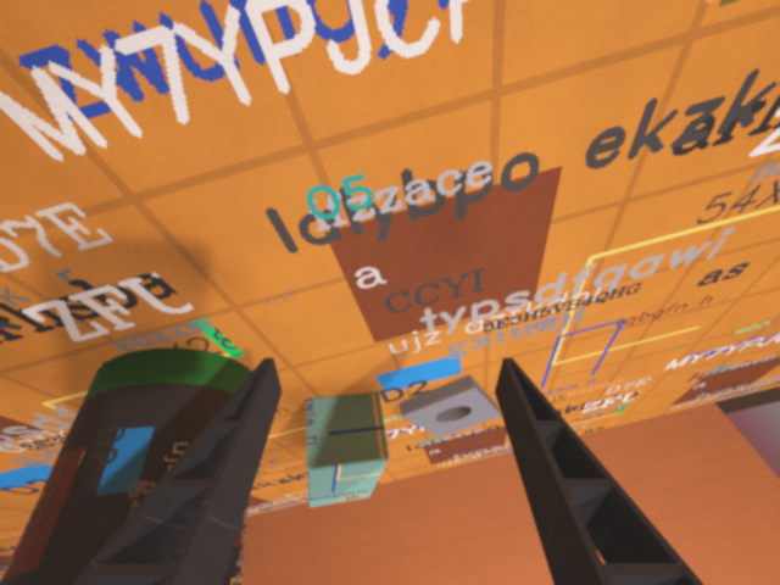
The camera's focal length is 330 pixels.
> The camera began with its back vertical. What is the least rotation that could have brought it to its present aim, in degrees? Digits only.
41
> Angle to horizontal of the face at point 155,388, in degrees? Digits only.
89
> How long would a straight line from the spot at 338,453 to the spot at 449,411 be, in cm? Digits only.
9.1
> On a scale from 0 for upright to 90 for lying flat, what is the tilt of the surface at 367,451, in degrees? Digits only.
0
